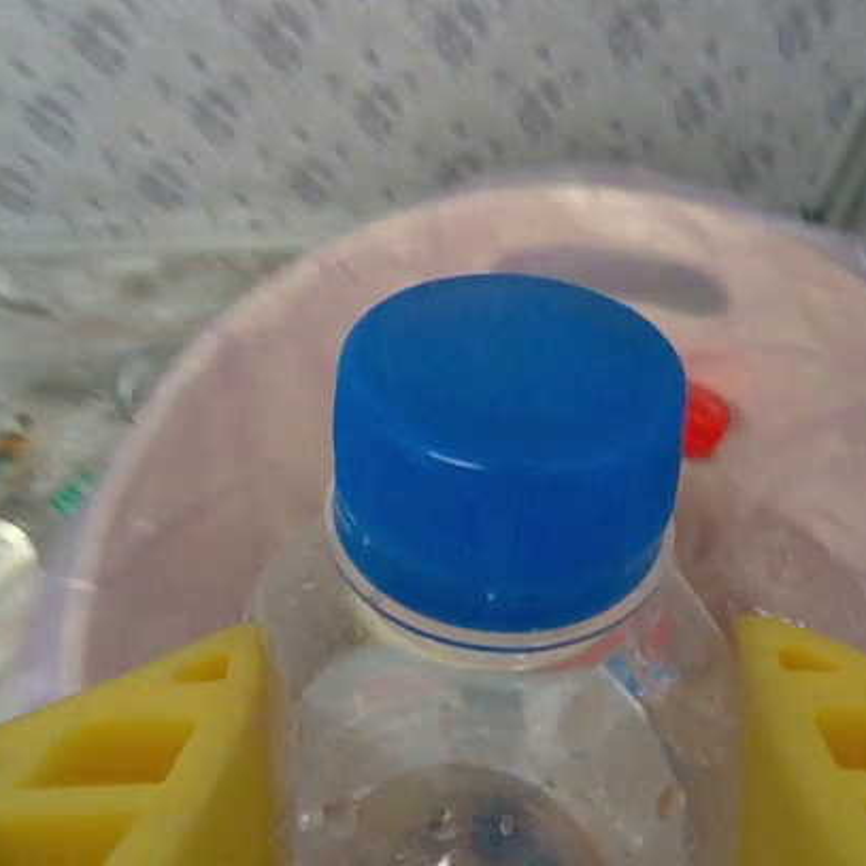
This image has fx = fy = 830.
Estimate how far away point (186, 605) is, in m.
0.251
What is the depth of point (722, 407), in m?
0.335
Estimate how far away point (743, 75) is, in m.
0.584
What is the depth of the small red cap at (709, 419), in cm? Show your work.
Actual span ~ 2.9 cm
Endpoints: (709, 388), (709, 458)
Apparent span = 458 - 388 = 70 px
Depth = focal length * actual span / apparent span = 830 * 2.9 / 70 = 34.4 cm
